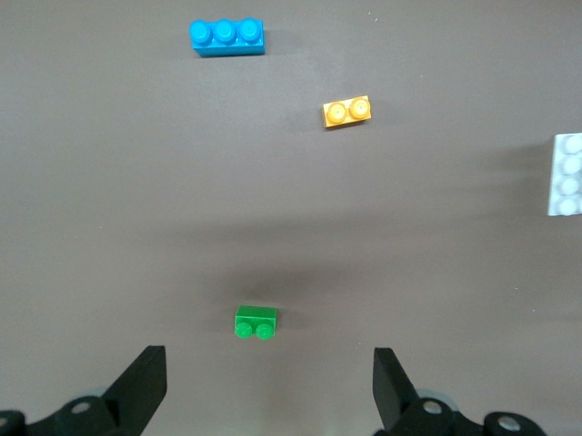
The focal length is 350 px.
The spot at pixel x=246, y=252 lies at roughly 0.558 m from the camera.
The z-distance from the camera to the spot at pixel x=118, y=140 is 0.516 m.
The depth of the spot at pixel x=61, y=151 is 0.517 m.
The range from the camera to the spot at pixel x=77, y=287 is 0.566 m.
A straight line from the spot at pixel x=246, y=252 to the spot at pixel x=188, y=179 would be 0.144 m long.
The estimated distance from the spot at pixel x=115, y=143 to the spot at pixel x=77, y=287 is 0.244 m.
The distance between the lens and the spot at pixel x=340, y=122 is 0.486 m.
